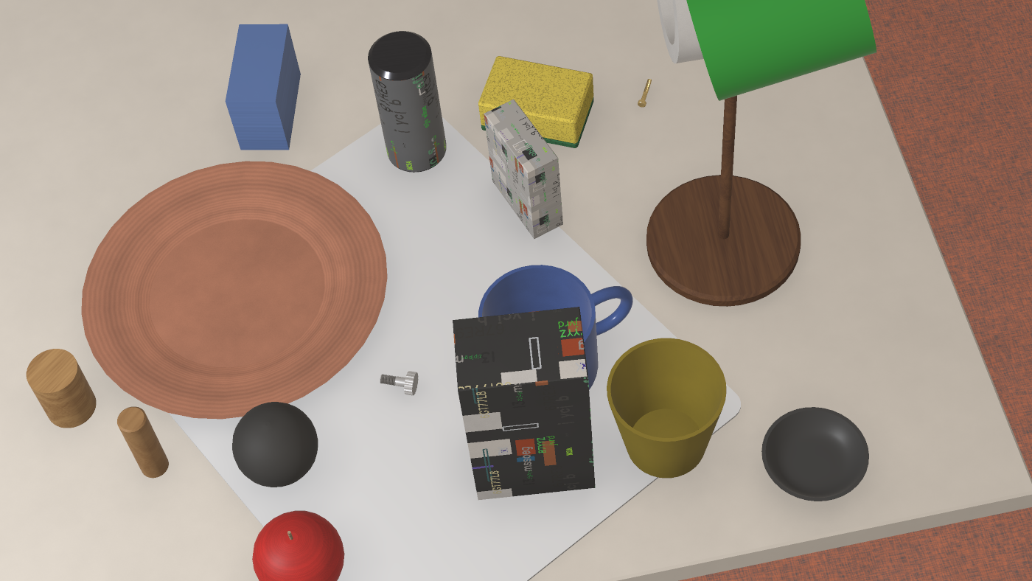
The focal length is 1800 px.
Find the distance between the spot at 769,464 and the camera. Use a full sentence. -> The z-distance from the camera to the spot at 769,464 is 1.39 meters.
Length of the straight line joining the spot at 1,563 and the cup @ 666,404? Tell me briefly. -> The spot at 1,563 and the cup @ 666,404 are 0.54 meters apart.
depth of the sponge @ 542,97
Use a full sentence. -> The image puts the sponge @ 542,97 at a depth of 1.57 meters.
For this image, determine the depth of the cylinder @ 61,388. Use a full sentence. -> The camera sees the cylinder @ 61,388 at a depth of 1.42 meters.
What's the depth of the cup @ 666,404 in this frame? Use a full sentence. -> In camera coordinates, the cup @ 666,404 has a depth of 1.43 meters.
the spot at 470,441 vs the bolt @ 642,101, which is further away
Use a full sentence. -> In this photo, of the spot at 470,441 and the bolt @ 642,101, the more distant one is the bolt @ 642,101.
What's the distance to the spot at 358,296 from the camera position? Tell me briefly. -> The spot at 358,296 is at a depth of 1.50 meters.
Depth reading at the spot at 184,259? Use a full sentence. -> Relative to the camera, the spot at 184,259 sits at a depth of 1.54 meters.
